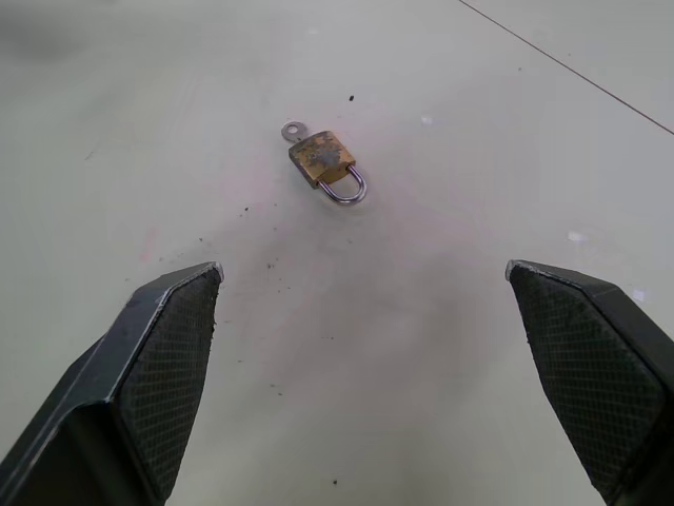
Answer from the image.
what is distance of the small key at pixel column 292, row 131 to the camera
In millimeters, please.

214

Quick one: depth of the spot at pixel column 364, row 220 (millimeters)?

188

If you measured straight from the spot at pixel column 528, row 34 to the small key at pixel column 292, row 131 with a ruler, what would you get (millimeters)?

173

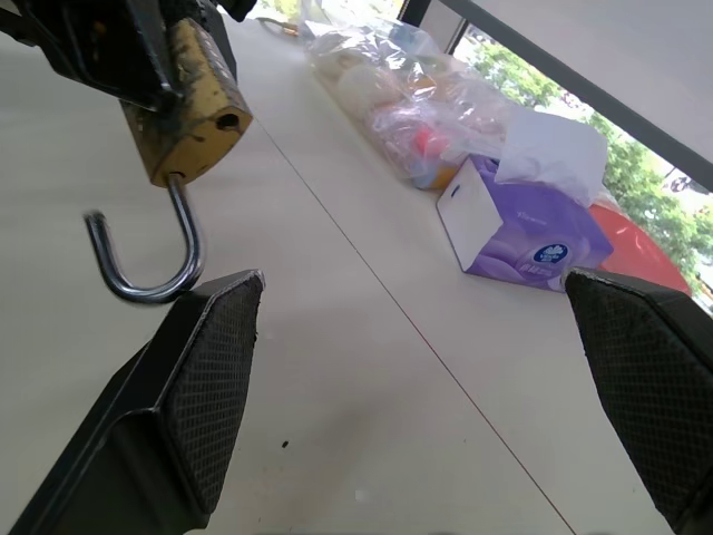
what is distance of the brass padlock at pixel column 188, row 105 to the camera
In millimeters, please.

90

Quick one: depth of the spot at pixel column 449, row 251 (millimeters)?

402

If you measured straight from the brass padlock at pixel column 188, row 105 to the spot at pixel column 382, row 300 with a ruler, what would you get (millimeters)?

241

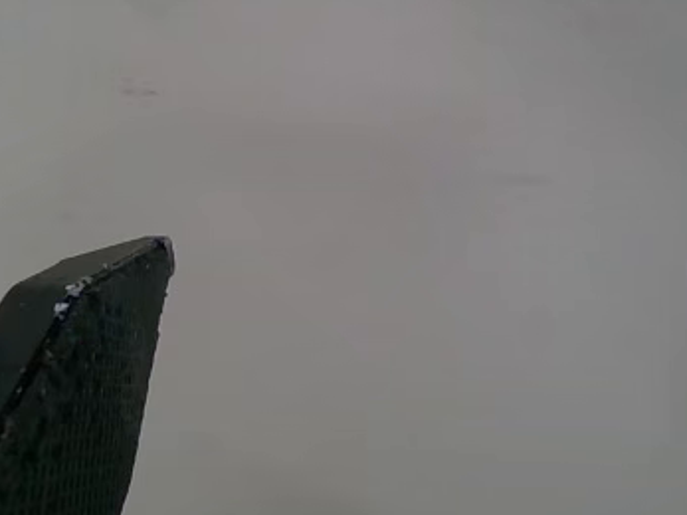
what is distance of the spot at pixel column 99, row 450 to the camera
In millimeters, please.

78

Quick one: depth of the spot at pixel column 6, row 341 (millimeters)?

69

If you measured straight from the spot at pixel column 109, row 409 to the spot at pixel column 70, row 462 with a ruler, what would you get (millimeters)?

9

